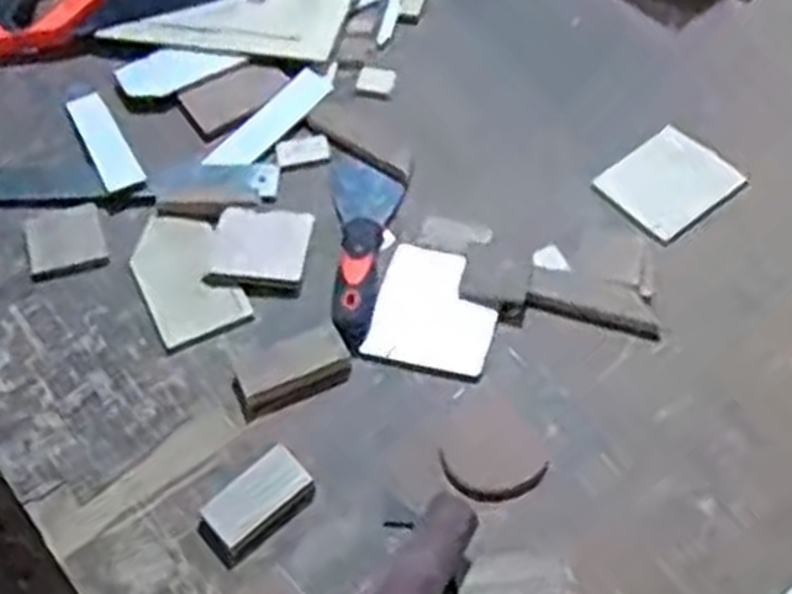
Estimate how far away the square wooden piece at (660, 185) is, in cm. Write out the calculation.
Edge pixels: (623, 216), (713, 150)
Actual size ≈ 9.1 cm
Size in pixels = √((713 - 623)² + (216 - 150)²) = 112 px
Focal length ≈ 1030 px
Distance = focal length × actual size / size in pixels = 1030 × 9.1 / 112 = 83.7 cm
